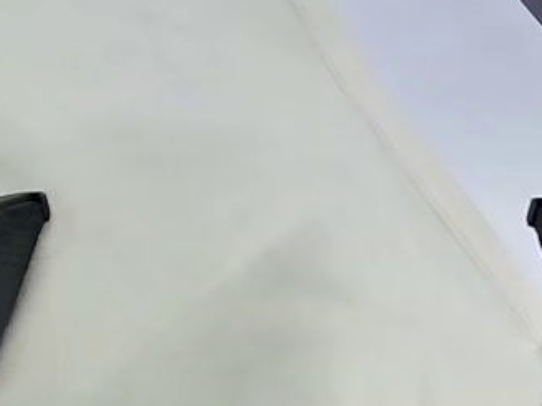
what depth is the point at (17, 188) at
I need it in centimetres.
The point at (17, 188) sits about 10.7 centimetres away.

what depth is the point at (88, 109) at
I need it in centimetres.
The point at (88, 109) sits about 12.5 centimetres away.

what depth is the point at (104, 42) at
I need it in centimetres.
The point at (104, 42) sits about 13.8 centimetres away.

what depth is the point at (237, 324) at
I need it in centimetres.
The point at (237, 324) sits about 11.8 centimetres away.

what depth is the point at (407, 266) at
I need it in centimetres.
The point at (407, 266) sits about 15.7 centimetres away.

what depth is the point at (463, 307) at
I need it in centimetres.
The point at (463, 307) sits about 16.1 centimetres away.

